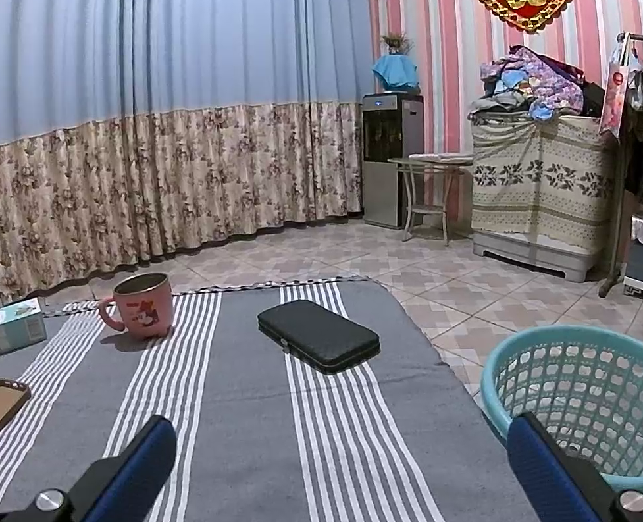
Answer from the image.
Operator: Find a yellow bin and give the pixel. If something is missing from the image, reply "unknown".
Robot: unknown
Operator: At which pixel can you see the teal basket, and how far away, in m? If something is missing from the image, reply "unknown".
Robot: <595, 402>, 0.40 m
